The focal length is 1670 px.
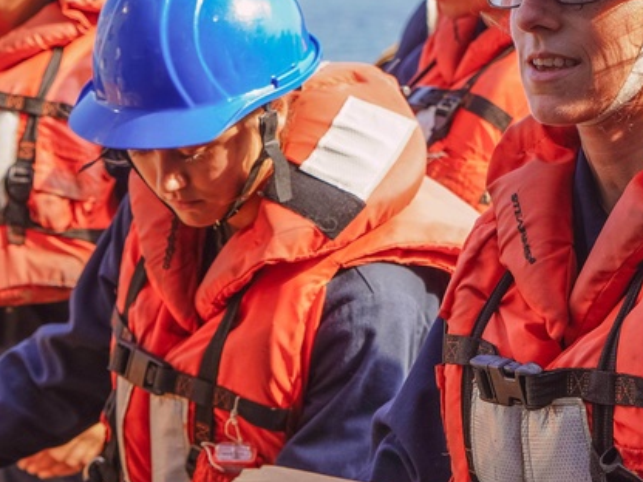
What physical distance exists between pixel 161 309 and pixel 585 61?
1099mm

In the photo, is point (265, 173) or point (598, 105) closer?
point (598, 105)

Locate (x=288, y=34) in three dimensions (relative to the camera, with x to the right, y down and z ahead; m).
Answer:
(-0.06, -0.35, 2.83)

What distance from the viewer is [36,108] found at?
4.31 metres

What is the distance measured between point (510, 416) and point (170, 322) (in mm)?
989

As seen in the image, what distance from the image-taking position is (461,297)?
2241 millimetres

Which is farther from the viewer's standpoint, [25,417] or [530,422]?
[25,417]

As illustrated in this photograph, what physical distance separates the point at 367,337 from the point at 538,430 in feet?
2.37

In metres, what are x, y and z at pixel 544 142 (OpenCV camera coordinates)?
(0.31, -0.14, 2.30)

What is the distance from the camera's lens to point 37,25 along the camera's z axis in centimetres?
442

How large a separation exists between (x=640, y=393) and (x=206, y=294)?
107 centimetres

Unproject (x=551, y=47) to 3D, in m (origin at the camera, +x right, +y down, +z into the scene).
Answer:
(0.29, -0.24, 2.09)

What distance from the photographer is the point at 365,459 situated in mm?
2627

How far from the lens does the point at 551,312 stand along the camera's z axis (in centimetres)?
207

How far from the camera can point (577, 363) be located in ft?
6.55

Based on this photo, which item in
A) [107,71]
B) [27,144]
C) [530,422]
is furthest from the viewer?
[27,144]

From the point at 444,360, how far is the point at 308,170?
0.69 m

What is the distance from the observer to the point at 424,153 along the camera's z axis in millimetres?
2959

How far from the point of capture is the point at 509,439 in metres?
2.05

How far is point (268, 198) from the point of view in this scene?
281 centimetres

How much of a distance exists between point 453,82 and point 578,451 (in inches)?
107

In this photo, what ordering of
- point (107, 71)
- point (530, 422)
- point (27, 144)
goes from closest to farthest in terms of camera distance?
1. point (530, 422)
2. point (107, 71)
3. point (27, 144)

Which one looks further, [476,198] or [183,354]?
[476,198]
